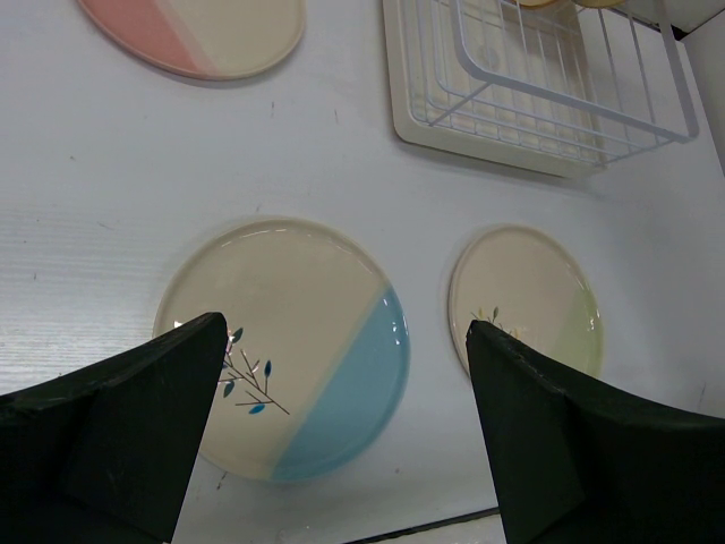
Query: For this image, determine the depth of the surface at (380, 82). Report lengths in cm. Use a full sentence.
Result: From the lens, the surface at (380, 82) is about 47.2 cm away.
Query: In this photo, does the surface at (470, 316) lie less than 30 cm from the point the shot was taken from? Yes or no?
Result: No
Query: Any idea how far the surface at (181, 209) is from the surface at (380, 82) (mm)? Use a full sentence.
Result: As the crow flies, the surface at (181, 209) to the surface at (380, 82) is 254 mm.
